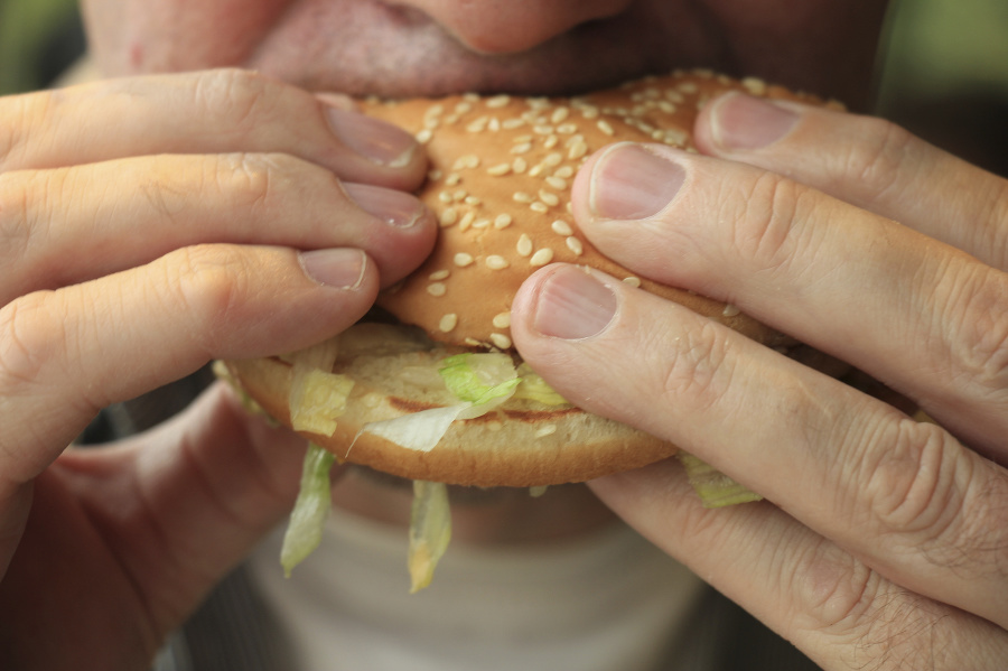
Q1. Give me the range from the camera to the hamburger at (466, 295). (in cm)
A1. around 14.6 centimetres

Q2. Can you estimate how far the hamburger at (466, 295) is from the bottom bun at (467, 441) in cm?
A2. around 2.2 centimetres

